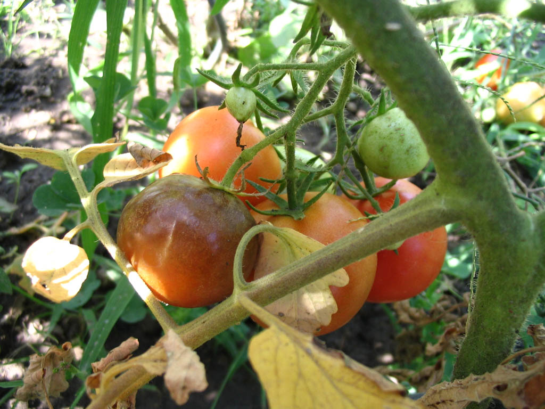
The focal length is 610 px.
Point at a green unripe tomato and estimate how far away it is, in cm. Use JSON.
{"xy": [392, 146], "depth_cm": 30.1}
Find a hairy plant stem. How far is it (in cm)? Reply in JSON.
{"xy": [113, 245], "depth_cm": 26.0}
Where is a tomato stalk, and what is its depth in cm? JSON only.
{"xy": [295, 117], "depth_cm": 27.1}
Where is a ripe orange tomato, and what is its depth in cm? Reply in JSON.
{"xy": [328, 232], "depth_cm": 29.3}
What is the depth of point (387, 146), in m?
0.30
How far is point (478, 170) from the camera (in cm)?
20.3
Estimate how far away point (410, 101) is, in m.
0.20
